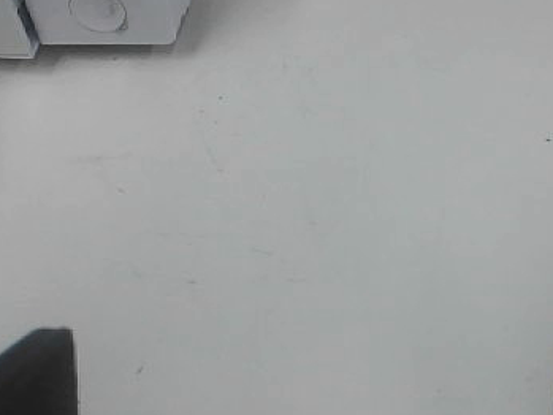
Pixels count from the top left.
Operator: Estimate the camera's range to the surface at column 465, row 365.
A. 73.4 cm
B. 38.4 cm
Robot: B
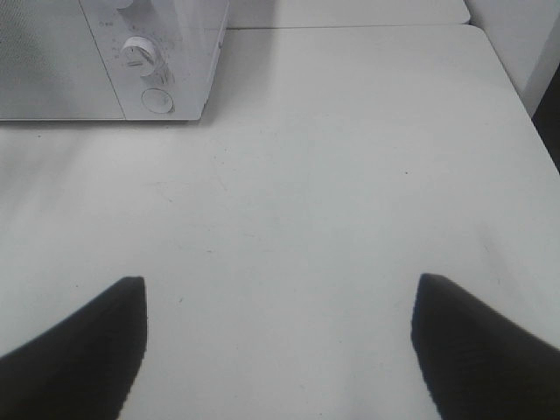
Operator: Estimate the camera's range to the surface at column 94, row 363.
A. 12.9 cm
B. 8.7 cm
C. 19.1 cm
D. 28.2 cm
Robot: B
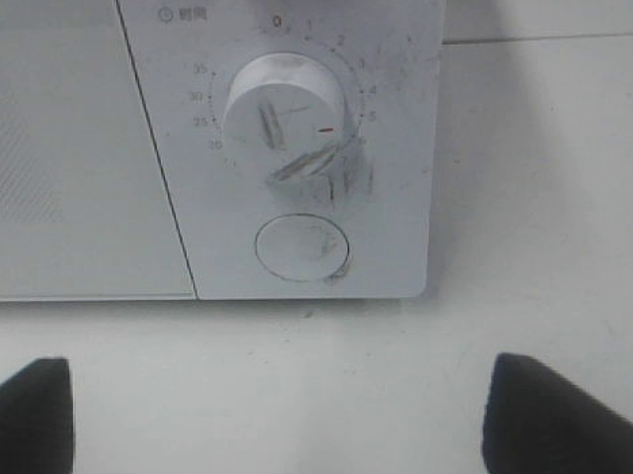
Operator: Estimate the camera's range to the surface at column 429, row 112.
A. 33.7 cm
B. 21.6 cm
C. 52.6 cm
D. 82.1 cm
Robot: B
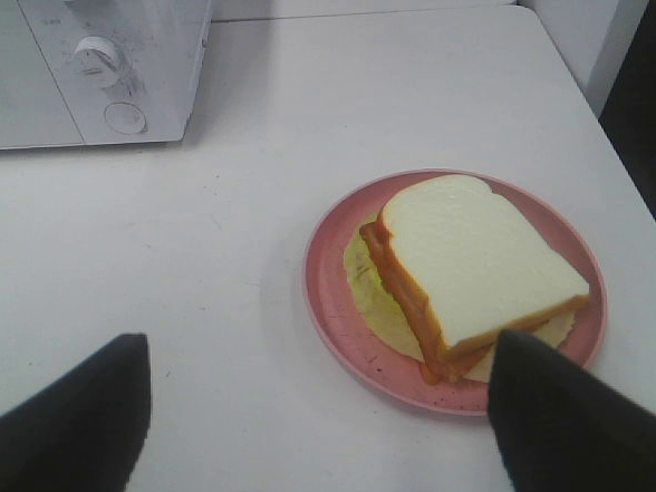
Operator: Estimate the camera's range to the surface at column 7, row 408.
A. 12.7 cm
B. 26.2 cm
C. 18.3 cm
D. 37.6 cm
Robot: D
